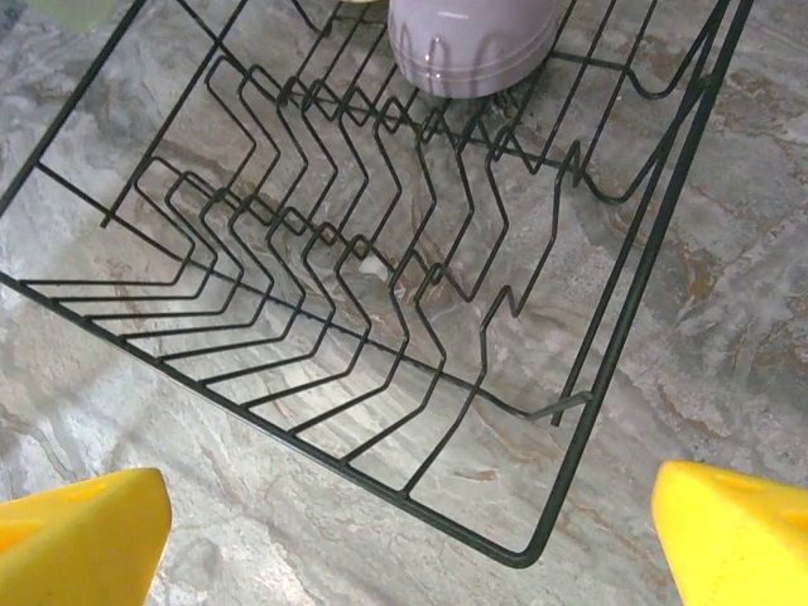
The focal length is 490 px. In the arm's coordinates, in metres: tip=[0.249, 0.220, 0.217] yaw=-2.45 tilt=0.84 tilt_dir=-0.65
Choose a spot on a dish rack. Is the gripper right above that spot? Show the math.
Dish rack: pixel (284, 268)
Spot straight below the gripper: (499, 490)
Gap right in the picture: about -0.137 m
Gap up in the picture: about 0.150 m
Picture right, in the arm's axes = (cos(yaw), sin(yaw)) = (cos(-2.45), sin(-2.45)) = (-0.770, -0.638)
Picture up, in the arm's axes = (-sin(yaw), cos(yaw)) = (0.638, -0.770)
Move = gap right * picture right + gap up * picture up = -0.137 * (-0.770, -0.638) + 0.150 * (0.638, -0.770) = (0.201, -0.028) m
Target = tip + move = (0.249, 0.220) + (0.201, -0.028) = (0.450, 0.192) m
Length of the move = sqrt(0.201^2 + (-0.028)^2) = 0.203 m
Lined up (within 0.02 m)? 0.203 >= 0.02, so no
